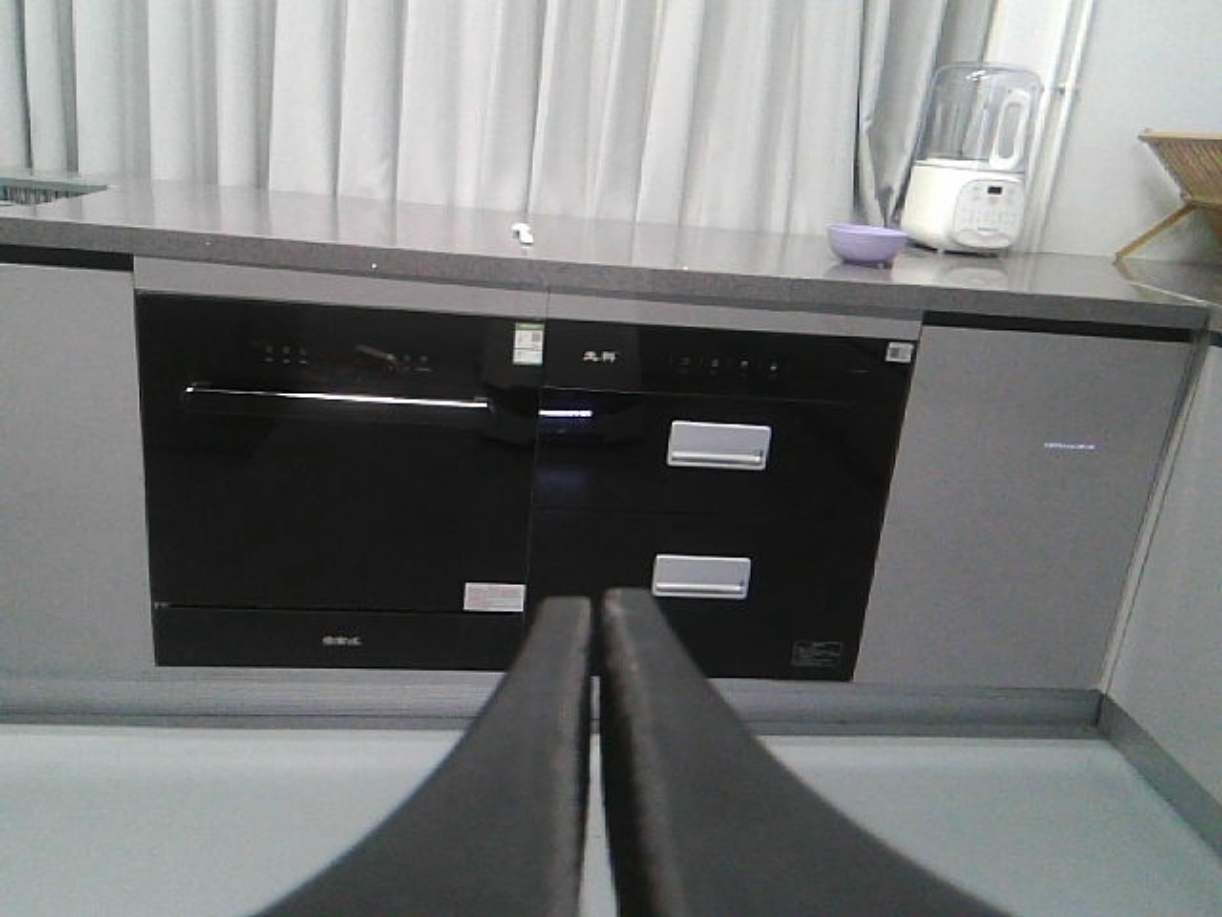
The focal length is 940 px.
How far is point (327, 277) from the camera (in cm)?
136.3
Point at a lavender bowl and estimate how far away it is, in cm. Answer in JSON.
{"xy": [860, 243], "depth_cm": 156.4}
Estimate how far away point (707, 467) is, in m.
1.520
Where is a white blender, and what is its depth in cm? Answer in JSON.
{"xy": [965, 201], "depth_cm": 183.2}
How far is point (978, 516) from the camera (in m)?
1.591
